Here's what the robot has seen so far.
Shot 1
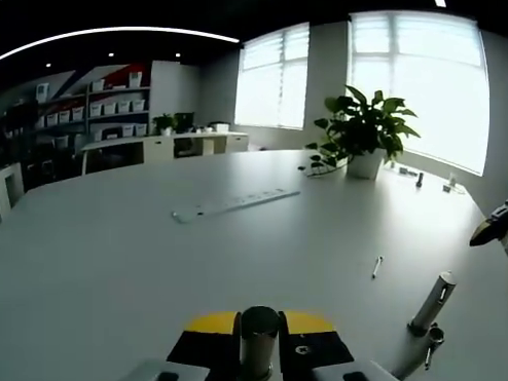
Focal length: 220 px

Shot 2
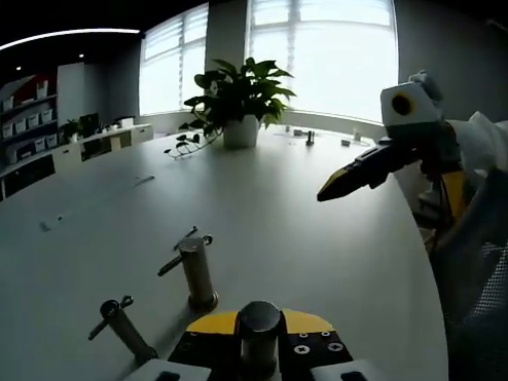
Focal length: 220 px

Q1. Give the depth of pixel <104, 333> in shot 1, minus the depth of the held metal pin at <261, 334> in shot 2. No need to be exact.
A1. 3 centimeters

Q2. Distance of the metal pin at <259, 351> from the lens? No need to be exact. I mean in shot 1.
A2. 9 centimeters

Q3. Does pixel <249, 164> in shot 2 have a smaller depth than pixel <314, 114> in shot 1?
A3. yep

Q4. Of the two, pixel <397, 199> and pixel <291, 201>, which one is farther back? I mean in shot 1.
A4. pixel <397, 199>

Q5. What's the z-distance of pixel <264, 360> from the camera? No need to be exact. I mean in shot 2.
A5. 10 centimeters

